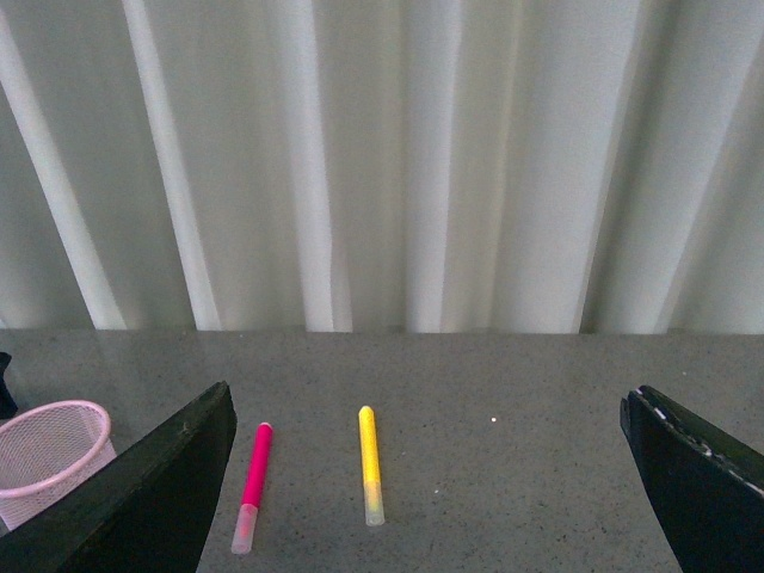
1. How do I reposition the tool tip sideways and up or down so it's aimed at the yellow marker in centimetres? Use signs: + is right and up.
-2, -28
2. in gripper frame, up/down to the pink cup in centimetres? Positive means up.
-24
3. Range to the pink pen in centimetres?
42
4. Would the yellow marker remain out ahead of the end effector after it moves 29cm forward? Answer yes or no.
no
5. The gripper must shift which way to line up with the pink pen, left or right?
left
